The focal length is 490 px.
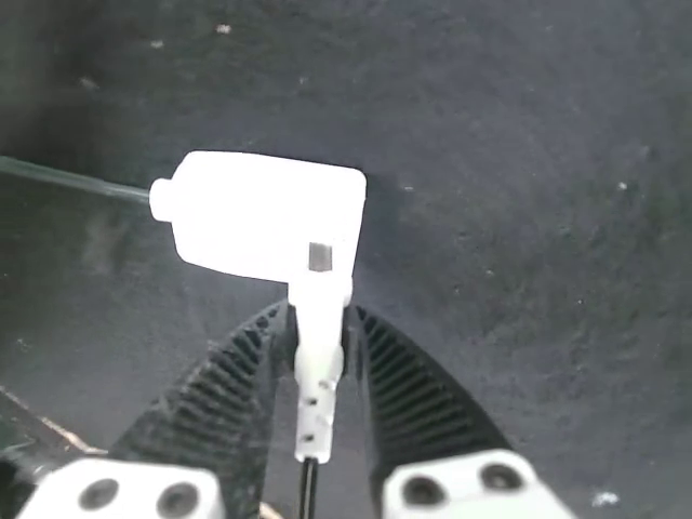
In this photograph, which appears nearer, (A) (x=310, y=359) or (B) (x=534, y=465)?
(A) (x=310, y=359)

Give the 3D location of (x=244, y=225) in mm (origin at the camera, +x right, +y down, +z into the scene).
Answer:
(-23, -7, 118)

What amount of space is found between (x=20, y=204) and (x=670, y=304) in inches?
7.46

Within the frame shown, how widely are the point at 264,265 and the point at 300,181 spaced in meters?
0.024

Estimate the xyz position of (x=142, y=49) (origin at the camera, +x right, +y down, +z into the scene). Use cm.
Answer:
(-4.5, -4.6, 11.3)

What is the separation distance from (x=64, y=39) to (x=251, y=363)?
0.086m

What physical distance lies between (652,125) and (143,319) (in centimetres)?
15.8

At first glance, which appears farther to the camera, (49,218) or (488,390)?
(488,390)

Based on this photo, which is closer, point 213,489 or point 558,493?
point 213,489

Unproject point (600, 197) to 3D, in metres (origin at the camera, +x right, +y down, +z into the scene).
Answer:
(0.064, -0.014, 0.121)

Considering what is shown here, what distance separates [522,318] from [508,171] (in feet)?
0.165

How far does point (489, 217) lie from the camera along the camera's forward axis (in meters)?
0.128

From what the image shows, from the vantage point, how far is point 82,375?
0.631 feet

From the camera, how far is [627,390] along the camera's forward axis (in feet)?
0.526

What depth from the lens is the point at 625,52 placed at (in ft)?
0.330

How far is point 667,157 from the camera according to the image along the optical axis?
11.3 cm

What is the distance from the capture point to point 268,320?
0.390 ft

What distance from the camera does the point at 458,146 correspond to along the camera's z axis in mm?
117

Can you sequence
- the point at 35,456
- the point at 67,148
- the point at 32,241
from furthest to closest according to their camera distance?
the point at 35,456, the point at 32,241, the point at 67,148

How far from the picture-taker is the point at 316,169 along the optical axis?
120 mm

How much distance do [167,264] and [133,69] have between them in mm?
59

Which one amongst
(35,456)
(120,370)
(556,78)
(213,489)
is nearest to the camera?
(213,489)

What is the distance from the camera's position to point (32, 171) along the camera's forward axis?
0.451 ft
